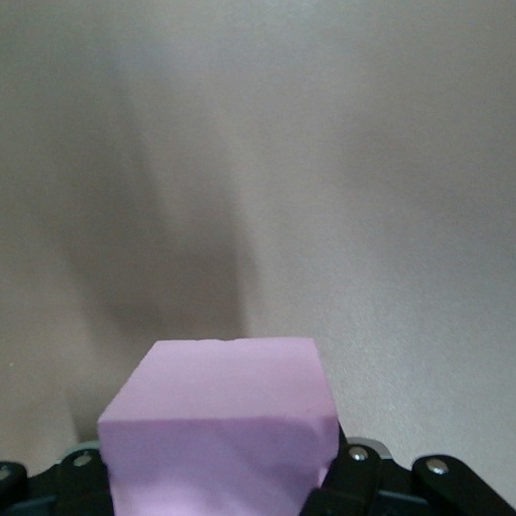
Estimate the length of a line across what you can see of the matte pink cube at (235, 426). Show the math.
Actual size ≈ 6.1 cm
Endpoints: (98, 426), (337, 426)
Apparent size = 337 - 98 = 239 px
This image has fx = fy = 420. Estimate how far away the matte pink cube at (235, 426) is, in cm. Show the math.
Depth = focal length · actual size / apparent size = 420 · 6.1 / 239 = 10.7 cm
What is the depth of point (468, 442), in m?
0.244
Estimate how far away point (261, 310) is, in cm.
23.2
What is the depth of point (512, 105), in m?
0.228
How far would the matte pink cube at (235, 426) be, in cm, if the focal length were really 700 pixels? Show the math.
Depth = focal length · actual size / apparent size = 700 · 6.1 / 239 = 17.9 cm
